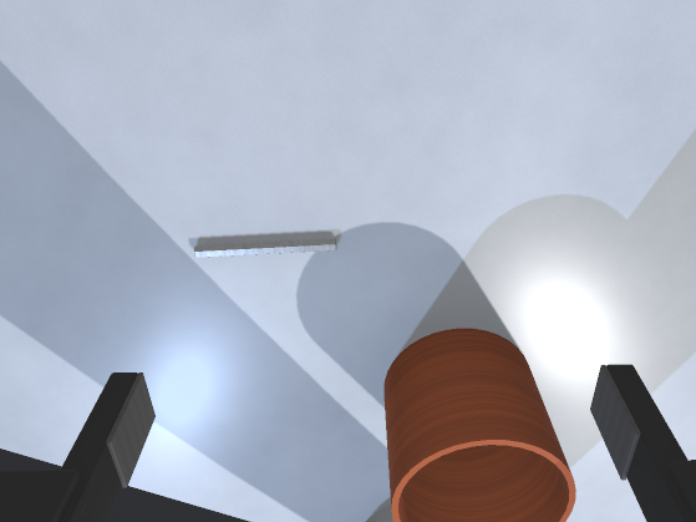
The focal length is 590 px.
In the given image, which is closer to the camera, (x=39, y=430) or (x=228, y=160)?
(x=228, y=160)

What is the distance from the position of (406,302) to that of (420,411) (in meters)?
0.057

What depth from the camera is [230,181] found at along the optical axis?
0.267 m

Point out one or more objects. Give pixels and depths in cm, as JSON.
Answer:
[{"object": "mug", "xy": [474, 484], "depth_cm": 31.6}]

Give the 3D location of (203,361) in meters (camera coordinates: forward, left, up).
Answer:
(0.320, 0.078, -0.054)

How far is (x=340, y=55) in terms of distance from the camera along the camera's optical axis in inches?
9.42

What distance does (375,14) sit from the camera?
0.231 meters

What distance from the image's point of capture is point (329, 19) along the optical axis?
0.232 m

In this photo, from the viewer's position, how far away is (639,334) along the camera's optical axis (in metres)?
0.309

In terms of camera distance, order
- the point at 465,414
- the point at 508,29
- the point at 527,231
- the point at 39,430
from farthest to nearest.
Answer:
the point at 39,430
the point at 527,231
the point at 465,414
the point at 508,29

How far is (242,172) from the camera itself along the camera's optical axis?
0.870 feet

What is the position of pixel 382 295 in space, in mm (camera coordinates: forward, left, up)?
(298, -18, -18)

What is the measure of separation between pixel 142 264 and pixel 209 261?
33 mm

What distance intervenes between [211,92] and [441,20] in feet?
0.324

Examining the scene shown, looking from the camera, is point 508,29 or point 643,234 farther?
point 643,234

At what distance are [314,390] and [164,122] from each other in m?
0.163

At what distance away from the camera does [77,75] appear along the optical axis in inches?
9.63

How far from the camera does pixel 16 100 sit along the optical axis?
250mm
